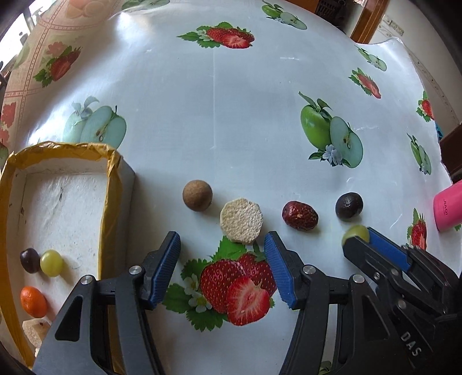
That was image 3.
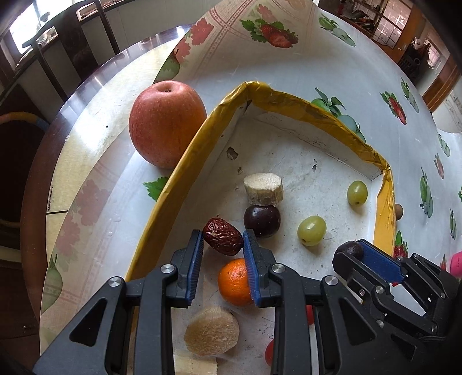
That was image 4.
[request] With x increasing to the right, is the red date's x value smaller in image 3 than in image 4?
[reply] no
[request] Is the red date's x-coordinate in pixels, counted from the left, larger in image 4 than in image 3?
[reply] no
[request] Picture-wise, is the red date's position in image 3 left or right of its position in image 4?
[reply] right
